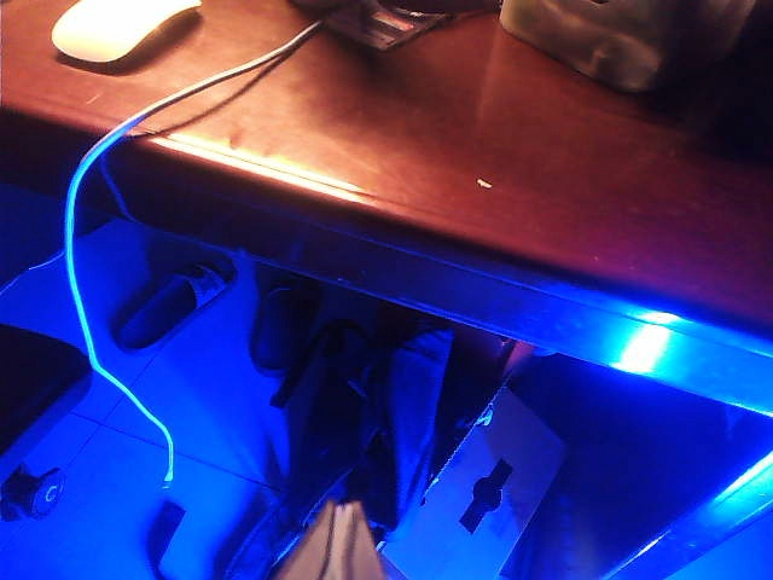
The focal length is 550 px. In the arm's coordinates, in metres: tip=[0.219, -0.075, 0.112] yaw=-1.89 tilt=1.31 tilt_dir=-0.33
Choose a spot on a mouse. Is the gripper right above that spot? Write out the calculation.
Mouse: at (115, 23)
Spot straight below the gripper: below the picture
Gap right in the picture ≈ -0.177 m
Gap up in the picture ≈ 0.335 m
Picture right, in the arm's axes = (cos(yaw), sin(yaw)) = (cos(-1.89), sin(-1.89)) = (-0.314, -0.949)
Picture up, in the arm's axes = (-sin(yaw), cos(yaw)) = (0.949, -0.314)
Move = gap right × picture right + gap up × picture up = -0.177 × (-0.314, -0.949) + 0.335 × (0.949, -0.314) = (0.373, 0.063) m
Target = tip + move = (0.219, -0.075) + (0.373, 0.063) = (0.592, -0.012) m
Length of the move = √(0.373² + 0.063²) = 0.378 m
Lined up (within 0.02 m)? 0.378 ≥ 0.02, so no
